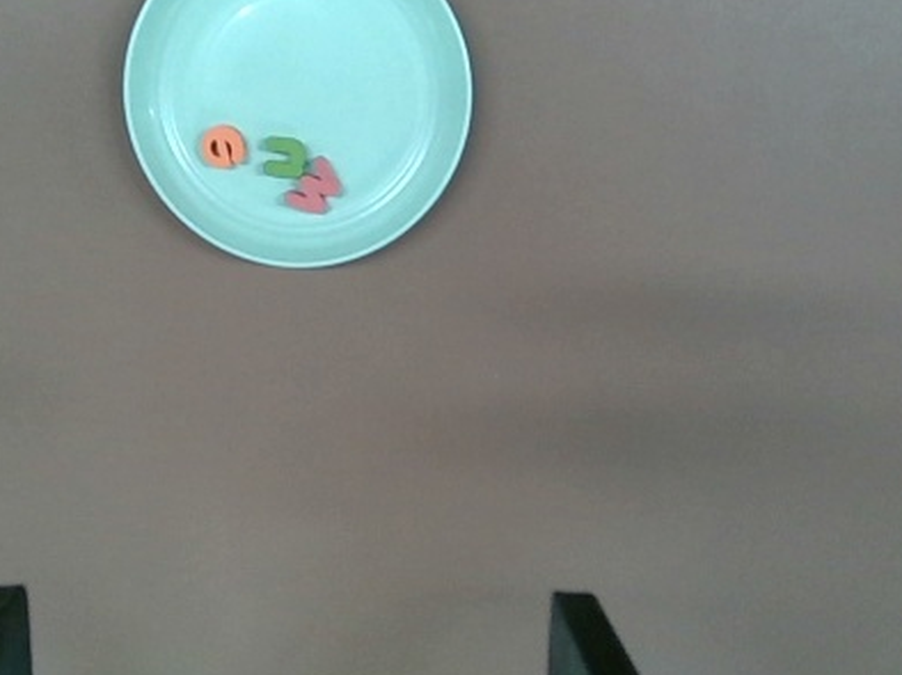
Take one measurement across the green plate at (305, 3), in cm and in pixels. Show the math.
True size ≈ 20.0 cm
Edges: (122, 91), (472, 91)
Apparent size = 472 - 122 = 350 px
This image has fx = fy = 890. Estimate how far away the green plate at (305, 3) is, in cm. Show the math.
Depth = focal length · true size / apparent size = 890 · 20.0 / 350 = 50.9 cm
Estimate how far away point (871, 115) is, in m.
0.54
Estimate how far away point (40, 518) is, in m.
0.60
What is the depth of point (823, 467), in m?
0.60
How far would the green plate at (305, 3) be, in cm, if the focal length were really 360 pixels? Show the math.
Depth = focal length · true size / apparent size = 360 · 20.0 / 350 = 20.6 cm
